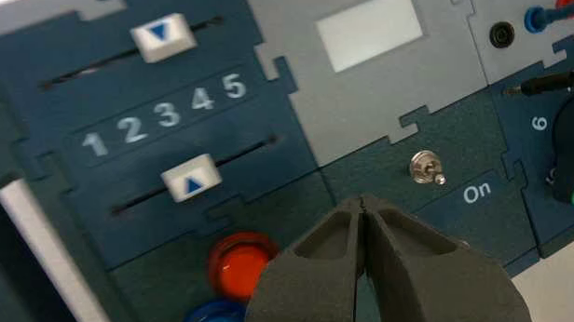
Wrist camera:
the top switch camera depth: 20.4cm.
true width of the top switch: 1.7cm.
